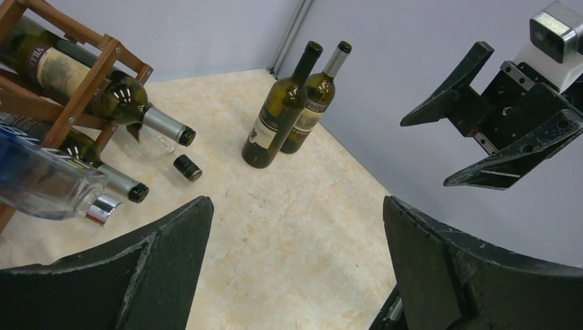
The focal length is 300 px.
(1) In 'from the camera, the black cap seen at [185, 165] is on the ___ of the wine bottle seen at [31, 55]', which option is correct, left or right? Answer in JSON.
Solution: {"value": "right"}
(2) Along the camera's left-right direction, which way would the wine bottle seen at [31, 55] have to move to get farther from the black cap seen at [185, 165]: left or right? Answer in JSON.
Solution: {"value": "left"}
